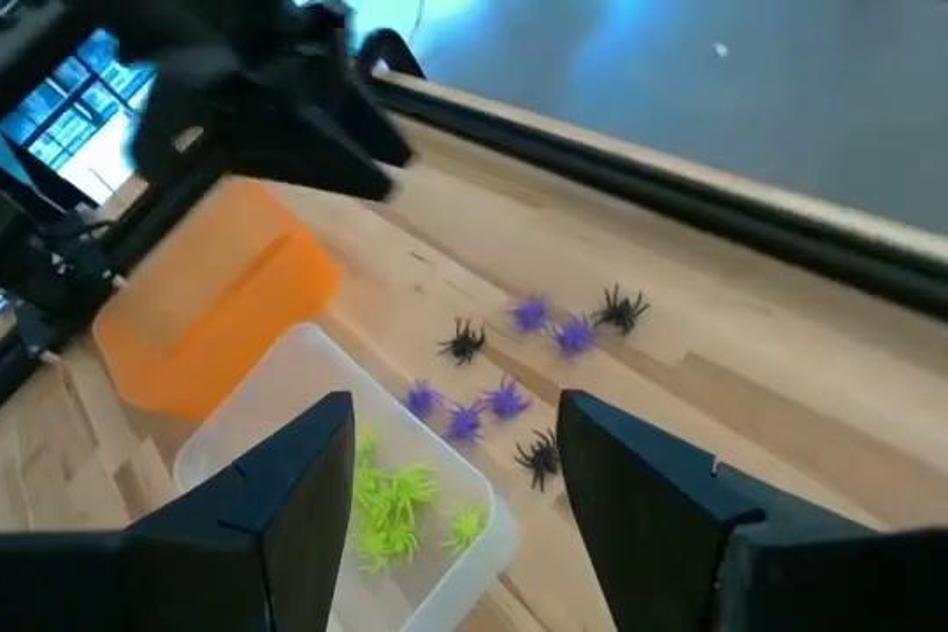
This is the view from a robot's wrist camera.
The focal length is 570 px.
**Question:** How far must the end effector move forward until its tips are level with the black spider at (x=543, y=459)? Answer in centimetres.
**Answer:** 17.3 centimetres more.

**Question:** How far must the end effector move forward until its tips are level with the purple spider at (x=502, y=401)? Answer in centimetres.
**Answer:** 21.0 centimetres more.

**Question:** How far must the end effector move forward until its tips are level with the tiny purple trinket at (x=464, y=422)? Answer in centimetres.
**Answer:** 20.9 centimetres more.

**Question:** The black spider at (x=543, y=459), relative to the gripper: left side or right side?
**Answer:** Right.

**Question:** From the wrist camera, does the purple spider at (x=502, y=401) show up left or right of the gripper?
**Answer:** Right!

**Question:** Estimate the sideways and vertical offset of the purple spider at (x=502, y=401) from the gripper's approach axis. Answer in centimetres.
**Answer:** You'd move 4.4 centimetres right and 11.4 centimetres down.

